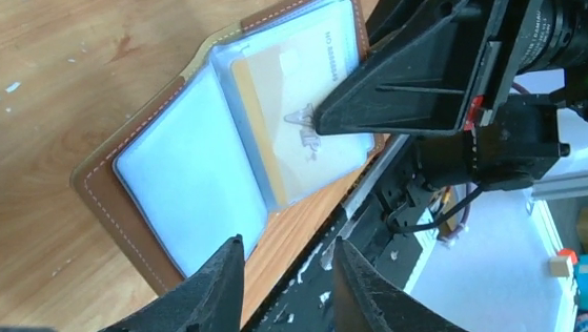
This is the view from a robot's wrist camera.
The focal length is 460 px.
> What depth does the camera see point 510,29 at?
around 22.8 centimetres
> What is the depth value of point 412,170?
around 51.2 centimetres
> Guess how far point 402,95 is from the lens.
around 23.6 centimetres
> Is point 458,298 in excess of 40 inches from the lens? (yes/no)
no
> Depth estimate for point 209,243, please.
around 19.8 centimetres
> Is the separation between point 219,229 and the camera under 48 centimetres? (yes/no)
yes
